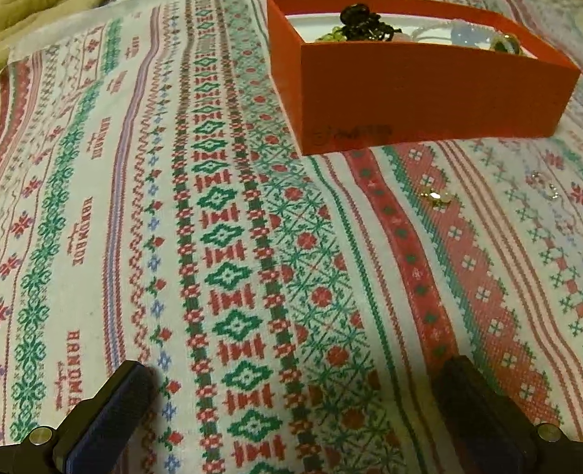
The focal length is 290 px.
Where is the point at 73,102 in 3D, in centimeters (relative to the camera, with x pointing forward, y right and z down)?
(21.3, -17.9, -11.4)

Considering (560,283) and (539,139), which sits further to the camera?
(539,139)

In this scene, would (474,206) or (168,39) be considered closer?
(474,206)

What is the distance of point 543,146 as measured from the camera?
0.528 feet

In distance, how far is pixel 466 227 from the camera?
132 mm

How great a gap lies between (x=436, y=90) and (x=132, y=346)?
0.584 ft

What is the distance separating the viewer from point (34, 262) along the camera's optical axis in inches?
5.15

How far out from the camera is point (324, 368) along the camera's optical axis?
10.3cm

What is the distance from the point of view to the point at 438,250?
0.13m

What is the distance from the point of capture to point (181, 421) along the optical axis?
0.09 m

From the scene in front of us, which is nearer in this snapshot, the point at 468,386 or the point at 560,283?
the point at 468,386

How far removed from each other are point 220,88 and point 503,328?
20.7 cm

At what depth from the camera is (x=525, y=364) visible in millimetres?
96

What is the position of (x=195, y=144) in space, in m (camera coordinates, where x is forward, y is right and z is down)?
(0.166, -0.051, -0.049)

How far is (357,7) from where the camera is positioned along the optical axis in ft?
0.48

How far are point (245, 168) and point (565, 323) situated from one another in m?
0.16

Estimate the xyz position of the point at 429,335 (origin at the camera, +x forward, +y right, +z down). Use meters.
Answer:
(0.107, 0.049, 0.035)

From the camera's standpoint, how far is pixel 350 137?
0.16 m

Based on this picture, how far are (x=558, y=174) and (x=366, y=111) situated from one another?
0.407 ft

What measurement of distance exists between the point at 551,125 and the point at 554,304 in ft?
0.44

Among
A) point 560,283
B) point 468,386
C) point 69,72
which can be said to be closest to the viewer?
point 468,386

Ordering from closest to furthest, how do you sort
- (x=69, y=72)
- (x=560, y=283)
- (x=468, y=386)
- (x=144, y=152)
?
(x=468, y=386) < (x=560, y=283) < (x=144, y=152) < (x=69, y=72)

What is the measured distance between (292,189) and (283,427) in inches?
3.89
